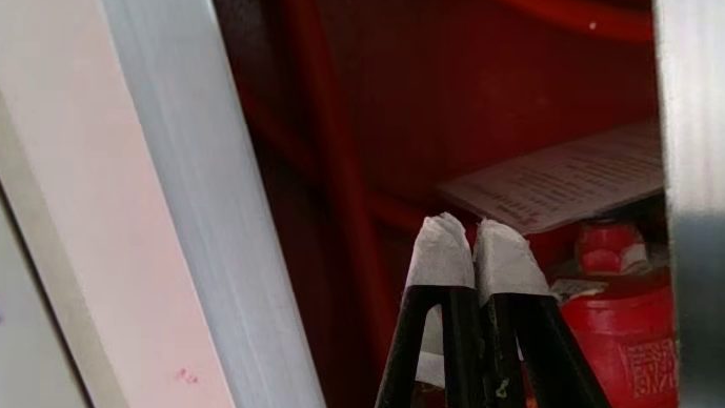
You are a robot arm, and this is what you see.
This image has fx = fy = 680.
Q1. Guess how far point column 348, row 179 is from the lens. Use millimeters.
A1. Depth: 391 mm.

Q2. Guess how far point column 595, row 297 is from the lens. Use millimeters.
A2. Its depth is about 396 mm.

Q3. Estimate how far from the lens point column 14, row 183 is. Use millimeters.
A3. Close to 465 mm.

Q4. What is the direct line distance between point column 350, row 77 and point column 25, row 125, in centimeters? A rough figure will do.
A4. Around 20 cm, point to point.

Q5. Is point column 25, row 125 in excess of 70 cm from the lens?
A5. No.

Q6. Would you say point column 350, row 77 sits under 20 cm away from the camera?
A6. No.

